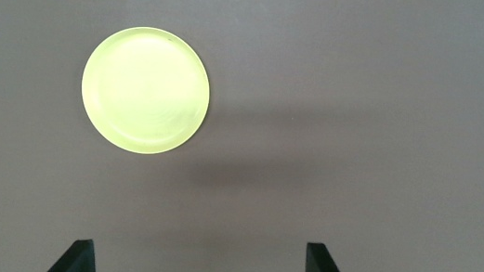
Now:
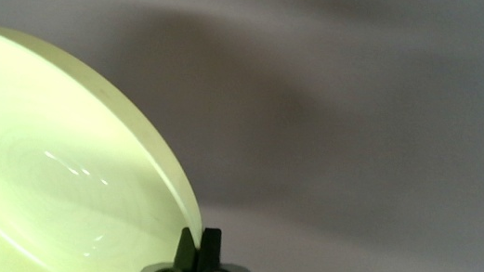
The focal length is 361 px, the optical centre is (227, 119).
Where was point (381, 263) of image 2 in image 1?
[240, 170]
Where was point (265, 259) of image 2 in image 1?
[173, 192]
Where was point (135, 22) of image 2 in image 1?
[72, 49]
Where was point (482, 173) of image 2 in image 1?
[268, 95]
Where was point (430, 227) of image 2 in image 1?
[257, 136]
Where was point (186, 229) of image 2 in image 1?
on the gripper
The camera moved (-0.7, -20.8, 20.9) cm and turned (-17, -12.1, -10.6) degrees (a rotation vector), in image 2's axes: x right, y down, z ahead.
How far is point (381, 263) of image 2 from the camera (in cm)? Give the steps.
In image 1: (240, 170)
Lens distortion: small
With the camera's turn undone = (240, 170) rotated by (17, 12.1, 10.6) degrees = (318, 71)
Disparity in y = 71 - 263 = -192 px
Pixels from centre = 71 - 119 = -48 px
Depth = (focal length · move down - pixels from centre · move ahead) / disparity = (361 · (-20.8) - (-48) · 20.9) / (-192) = (-7508.8 - (-1003.2)) / (-192) = -6505.6 / (-192) = 33.9 cm
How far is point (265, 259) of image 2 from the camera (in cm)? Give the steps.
In image 1: (173, 192)
Lens distortion: small
With the camera's turn undone = (173, 192) rotated by (17, 12.1, 10.6) degrees = (248, 80)
Disparity in y = 80 - 259 = -179 px
Pixels from centre = 80 - 119 = -39 px
Depth = (focal length · move down - pixels from centre · move ahead) / disparity = (361 · (-20.8) - (-39) · 20.9) / (-179) = (-7508.8 - (-815.1)) / (-179) = -6693.7 / (-179) = 37.4 cm
